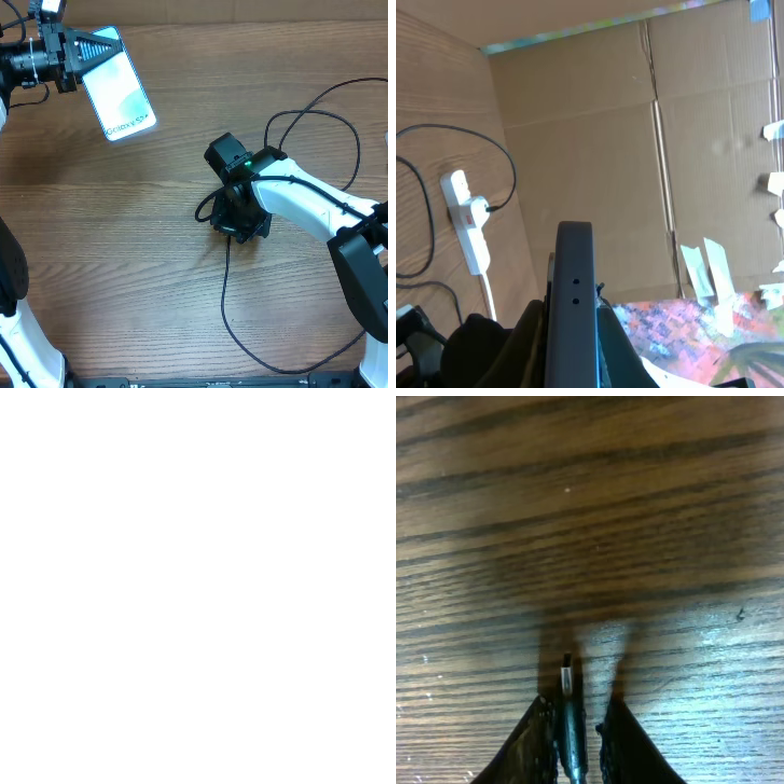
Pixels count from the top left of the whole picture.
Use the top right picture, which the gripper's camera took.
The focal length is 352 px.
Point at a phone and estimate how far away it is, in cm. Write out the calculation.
Pixel: (573, 269)
Edges: (548, 304), (599, 304)
Apparent span = 599 - 548 = 51 px
Actual span ~ 1.2 cm
Depth = focal length * actual span / apparent span = 352 * 1.2 / 51 = 8.3 cm
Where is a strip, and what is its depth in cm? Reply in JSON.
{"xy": [476, 249], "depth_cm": 67.0}
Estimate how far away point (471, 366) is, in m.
0.26
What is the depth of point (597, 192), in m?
1.04
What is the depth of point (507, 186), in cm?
98.1
